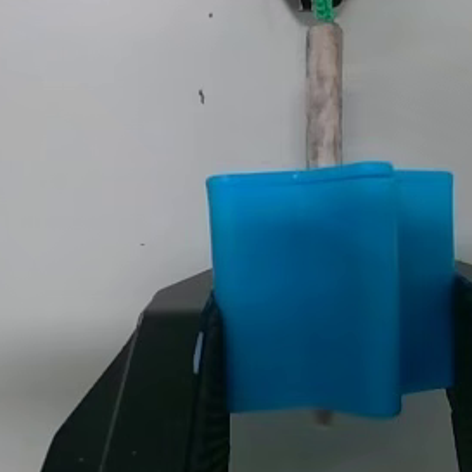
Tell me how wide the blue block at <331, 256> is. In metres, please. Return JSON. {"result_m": 0.030}
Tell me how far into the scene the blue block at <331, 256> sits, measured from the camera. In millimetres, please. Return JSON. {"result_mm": 81}
